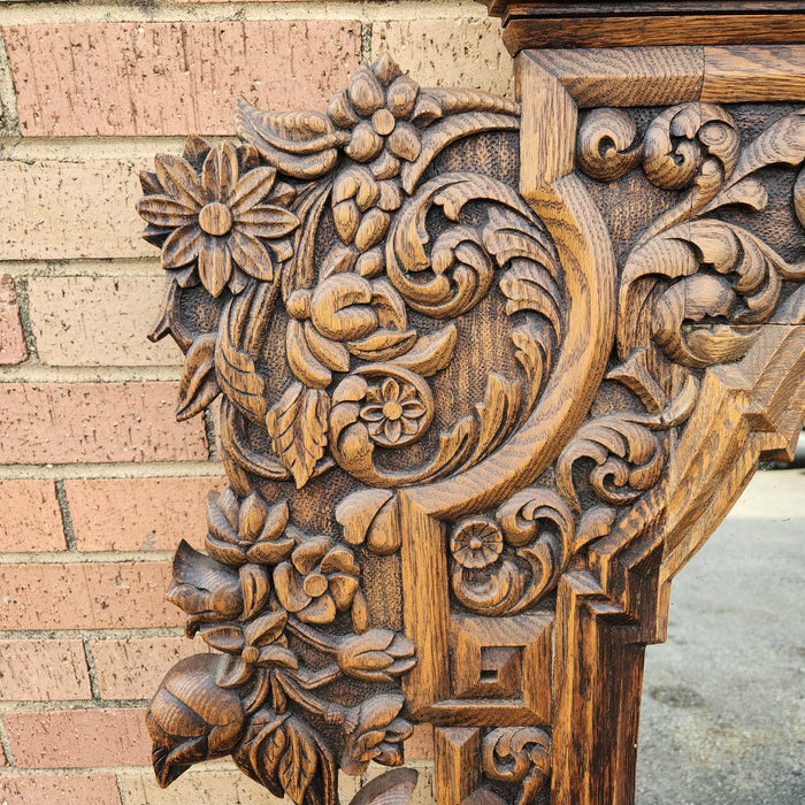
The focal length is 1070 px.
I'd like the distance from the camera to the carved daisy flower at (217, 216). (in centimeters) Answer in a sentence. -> The carved daisy flower at (217, 216) lies at roughly 53.1 cm from the camera.
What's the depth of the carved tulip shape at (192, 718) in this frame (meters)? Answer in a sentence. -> The carved tulip shape at (192, 718) appears at a camera distance of 0.566 m.
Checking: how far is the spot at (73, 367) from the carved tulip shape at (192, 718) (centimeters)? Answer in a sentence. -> Measured in 3D, the distance from the spot at (73, 367) to the carved tulip shape at (192, 718) is 25.2 cm.
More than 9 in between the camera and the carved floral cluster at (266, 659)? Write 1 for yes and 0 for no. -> 1
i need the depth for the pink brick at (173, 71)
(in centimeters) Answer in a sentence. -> The pink brick at (173, 71) sits 64.7 cm from the camera.
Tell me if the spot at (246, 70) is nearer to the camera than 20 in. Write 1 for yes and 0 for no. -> 0
